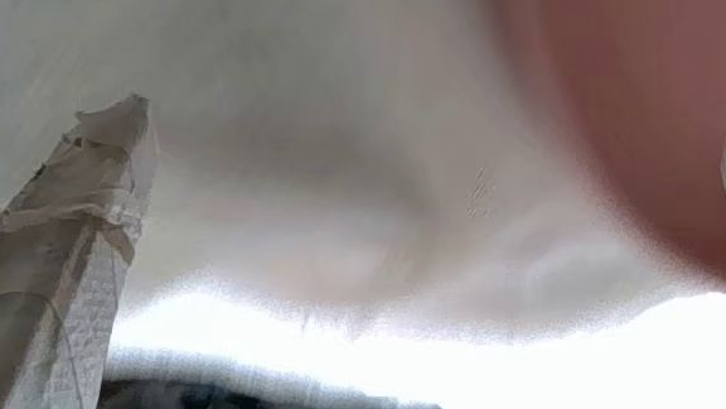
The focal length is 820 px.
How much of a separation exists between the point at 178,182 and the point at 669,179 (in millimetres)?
107

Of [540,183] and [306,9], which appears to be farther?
[540,183]

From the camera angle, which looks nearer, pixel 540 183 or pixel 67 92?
pixel 67 92

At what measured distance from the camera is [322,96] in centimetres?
17.2

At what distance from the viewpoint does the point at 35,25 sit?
0.144 metres

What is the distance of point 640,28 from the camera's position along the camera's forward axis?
0.548 feet

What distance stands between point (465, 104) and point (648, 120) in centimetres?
3.9

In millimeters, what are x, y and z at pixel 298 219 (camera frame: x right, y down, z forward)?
(-15, 3, 194)

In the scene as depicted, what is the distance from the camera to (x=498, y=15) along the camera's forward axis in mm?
163

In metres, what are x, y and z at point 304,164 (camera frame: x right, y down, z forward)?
(-0.013, -0.009, 0.182)

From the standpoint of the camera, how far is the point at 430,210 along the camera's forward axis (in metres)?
0.199

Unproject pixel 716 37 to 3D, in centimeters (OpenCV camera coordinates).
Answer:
(7.8, -3.7, 17.6)

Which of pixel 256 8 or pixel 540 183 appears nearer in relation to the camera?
pixel 256 8

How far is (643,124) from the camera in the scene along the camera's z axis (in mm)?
172

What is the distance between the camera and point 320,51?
0.165m

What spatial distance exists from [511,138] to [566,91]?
0.026 m

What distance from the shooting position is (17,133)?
154 millimetres

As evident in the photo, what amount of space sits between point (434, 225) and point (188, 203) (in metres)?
0.061

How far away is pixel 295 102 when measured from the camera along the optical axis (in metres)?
0.171
